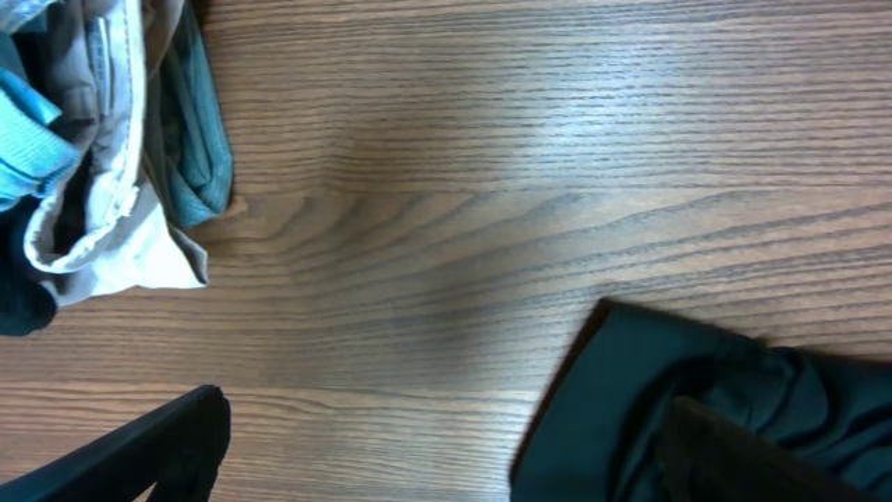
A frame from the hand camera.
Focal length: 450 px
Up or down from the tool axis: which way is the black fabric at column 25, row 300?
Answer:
down
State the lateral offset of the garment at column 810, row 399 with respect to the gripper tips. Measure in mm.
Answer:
right 190
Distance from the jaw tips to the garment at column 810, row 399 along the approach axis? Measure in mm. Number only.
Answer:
105
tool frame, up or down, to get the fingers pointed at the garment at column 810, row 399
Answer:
down
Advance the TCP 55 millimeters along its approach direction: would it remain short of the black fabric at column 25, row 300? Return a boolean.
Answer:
True
